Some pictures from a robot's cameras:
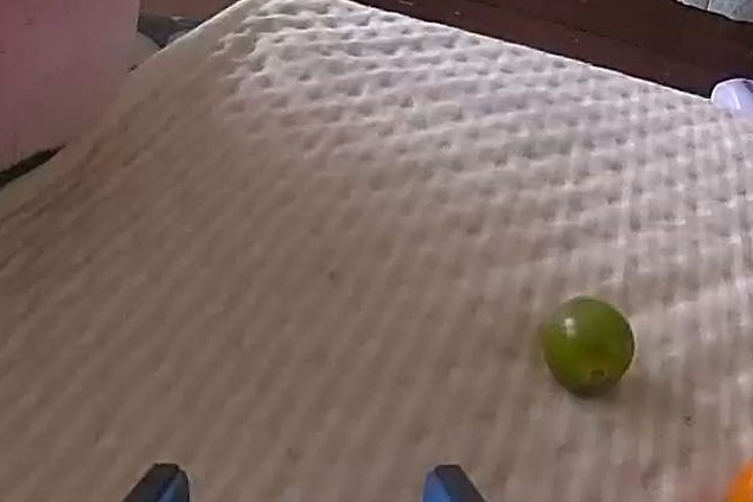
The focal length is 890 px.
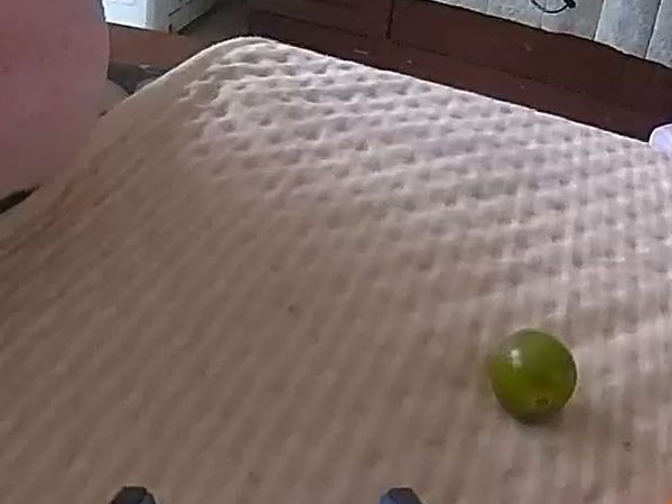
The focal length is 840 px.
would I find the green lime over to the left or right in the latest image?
right
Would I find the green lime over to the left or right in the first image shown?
right
